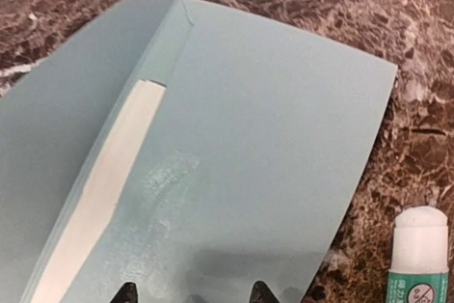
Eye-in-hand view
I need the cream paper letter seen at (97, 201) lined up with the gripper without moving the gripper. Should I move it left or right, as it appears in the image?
Right.
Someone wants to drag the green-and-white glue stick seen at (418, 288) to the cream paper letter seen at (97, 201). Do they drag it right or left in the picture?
Left.
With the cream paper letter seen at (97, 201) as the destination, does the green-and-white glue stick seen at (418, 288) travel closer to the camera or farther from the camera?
Farther.
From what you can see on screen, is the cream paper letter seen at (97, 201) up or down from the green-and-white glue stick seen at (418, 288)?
Up.
